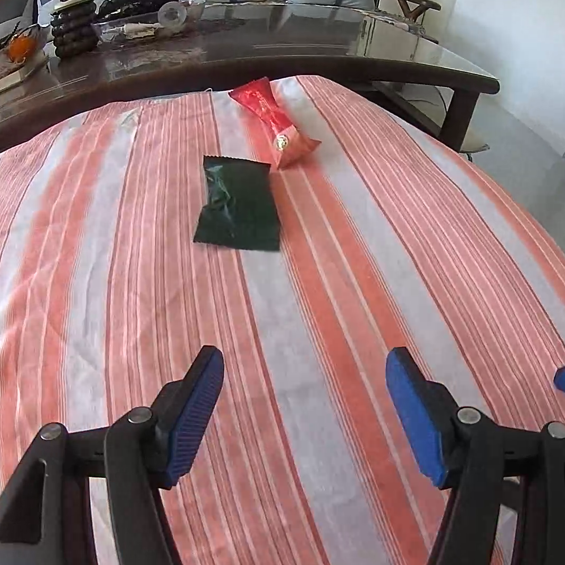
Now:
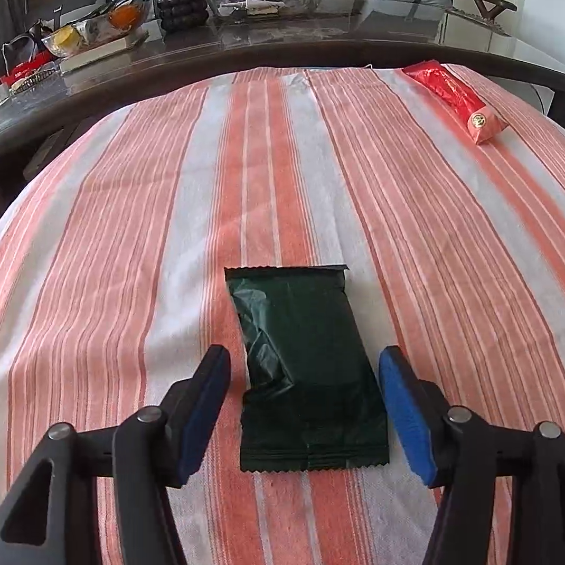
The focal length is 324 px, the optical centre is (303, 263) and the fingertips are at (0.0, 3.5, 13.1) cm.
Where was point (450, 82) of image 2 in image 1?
[263, 102]
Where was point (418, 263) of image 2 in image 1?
[139, 315]
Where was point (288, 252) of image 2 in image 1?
[52, 306]
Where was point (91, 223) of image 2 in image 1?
out of view
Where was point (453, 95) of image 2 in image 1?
[264, 116]
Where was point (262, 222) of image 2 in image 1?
[44, 277]
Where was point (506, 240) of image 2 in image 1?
[252, 283]
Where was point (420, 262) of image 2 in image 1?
[141, 314]
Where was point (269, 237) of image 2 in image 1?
[44, 292]
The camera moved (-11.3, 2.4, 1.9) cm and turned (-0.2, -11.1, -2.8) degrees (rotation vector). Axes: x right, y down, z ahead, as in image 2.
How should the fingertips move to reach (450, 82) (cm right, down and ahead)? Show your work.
Same point in image 1: (263, 102)
Lens distortion: too large to triangulate
Estimated depth ≈ 24.1 cm
Right of the camera ≈ 13.5 cm
Down from the camera ≈ -16.7 cm
From the fingertips = (right, down, depth) - fingertips = (13.5, -16.7, 24.1) - (0.0, 3.5, 13.1) = (13.5, -20.2, 11.0) cm
Between the fingers? no
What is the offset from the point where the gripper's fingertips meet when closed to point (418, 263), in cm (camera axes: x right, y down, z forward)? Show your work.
Same point in image 1: (139, 315)
Lens distortion: too large to triangulate
Estimated depth ≈ 15.2 cm
Right of the camera ≈ 5.7 cm
Down from the camera ≈ 0.0 cm
From the fingertips = (right, down, depth) - fingertips = (5.7, 0.0, 15.2) - (0.0, 3.5, 13.1) = (5.7, -3.5, 2.1) cm
Between the fingers? no
